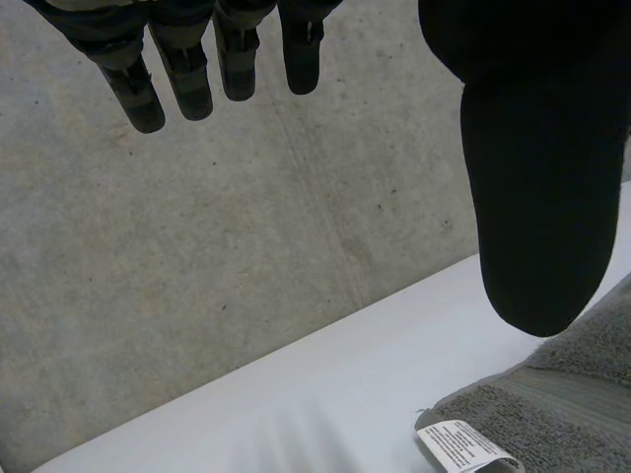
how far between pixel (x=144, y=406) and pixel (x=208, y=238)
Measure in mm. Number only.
276
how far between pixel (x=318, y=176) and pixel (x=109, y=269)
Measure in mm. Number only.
358
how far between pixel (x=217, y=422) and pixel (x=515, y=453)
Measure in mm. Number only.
353
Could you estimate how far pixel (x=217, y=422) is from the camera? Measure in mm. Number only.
461
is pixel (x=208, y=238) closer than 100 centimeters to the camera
Yes.
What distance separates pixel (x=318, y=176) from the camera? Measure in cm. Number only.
65.7
